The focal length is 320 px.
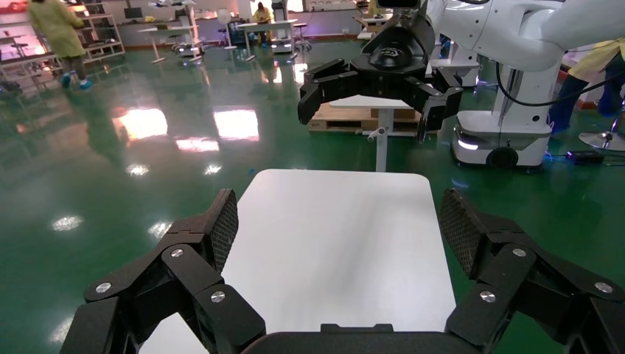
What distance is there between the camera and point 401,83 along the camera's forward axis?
12.52 inches

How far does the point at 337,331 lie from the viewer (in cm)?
7.5

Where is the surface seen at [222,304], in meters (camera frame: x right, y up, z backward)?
(-0.024, -0.033, -0.086)

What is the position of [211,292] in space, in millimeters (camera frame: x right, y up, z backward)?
(-29, -32, -90)

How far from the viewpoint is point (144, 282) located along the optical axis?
10.0 cm

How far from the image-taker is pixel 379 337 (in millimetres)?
73

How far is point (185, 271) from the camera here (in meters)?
0.099

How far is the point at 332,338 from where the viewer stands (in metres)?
0.073

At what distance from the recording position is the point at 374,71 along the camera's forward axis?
12.77 inches

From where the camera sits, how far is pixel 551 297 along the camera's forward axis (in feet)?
0.319

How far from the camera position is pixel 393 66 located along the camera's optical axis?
0.325m

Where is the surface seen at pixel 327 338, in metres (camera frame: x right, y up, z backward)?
(0.003, -0.036, -0.073)
